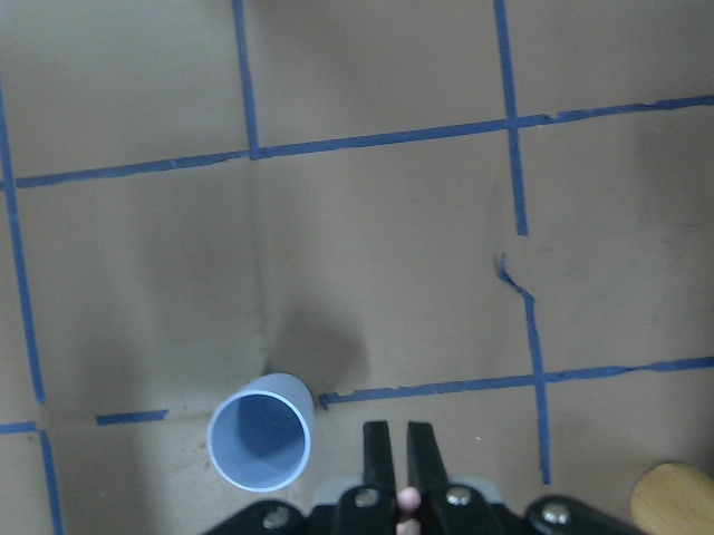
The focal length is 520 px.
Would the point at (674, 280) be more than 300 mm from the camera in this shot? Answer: Yes
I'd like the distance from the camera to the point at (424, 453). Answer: 136 mm
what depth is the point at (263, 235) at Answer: 488 mm
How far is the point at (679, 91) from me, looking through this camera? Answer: 464 mm
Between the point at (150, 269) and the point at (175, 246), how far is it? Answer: 33 mm
